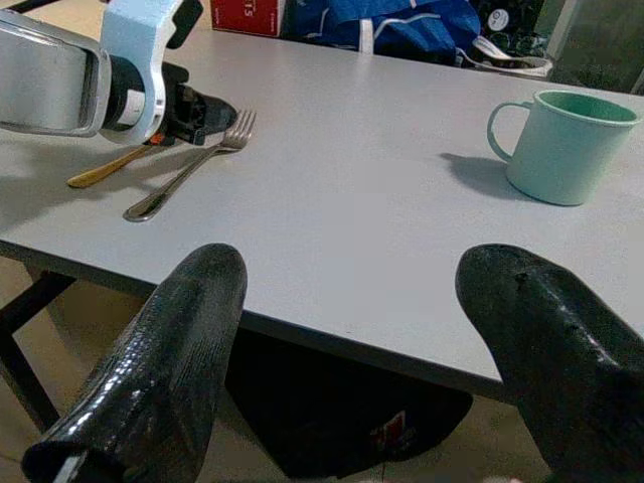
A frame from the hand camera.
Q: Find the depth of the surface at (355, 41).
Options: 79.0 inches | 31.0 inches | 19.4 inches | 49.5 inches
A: 31.0 inches
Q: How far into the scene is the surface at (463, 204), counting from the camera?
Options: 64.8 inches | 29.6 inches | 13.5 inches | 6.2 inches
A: 13.5 inches
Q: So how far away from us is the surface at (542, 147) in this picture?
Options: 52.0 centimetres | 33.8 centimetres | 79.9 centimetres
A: 33.8 centimetres
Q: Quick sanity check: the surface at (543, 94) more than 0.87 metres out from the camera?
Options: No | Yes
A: No
